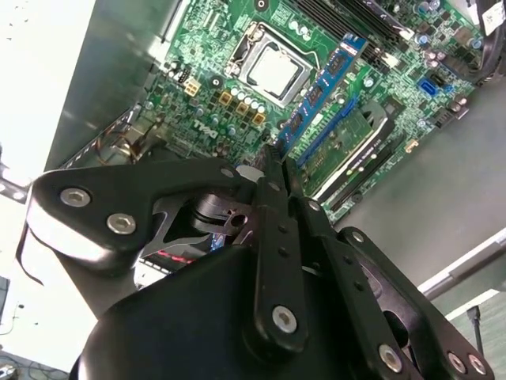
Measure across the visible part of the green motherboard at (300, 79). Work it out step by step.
True size ~ 25.5 cm
Edges: (172, 34), (434, 128)
Size in pixels = sqrt((434 - 172)**2 + (128 - 34)**2) = 278 px
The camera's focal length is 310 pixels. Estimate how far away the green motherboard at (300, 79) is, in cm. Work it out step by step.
Depth = focal length * true size / size in pixels = 310 * 25.5 / 278 = 28.4 cm
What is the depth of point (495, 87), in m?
0.252
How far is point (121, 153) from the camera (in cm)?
28.5
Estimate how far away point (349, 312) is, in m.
0.076
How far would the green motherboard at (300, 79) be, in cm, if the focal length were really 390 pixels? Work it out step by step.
Depth = focal length * true size / size in pixels = 390 * 25.5 / 278 = 35.8 cm
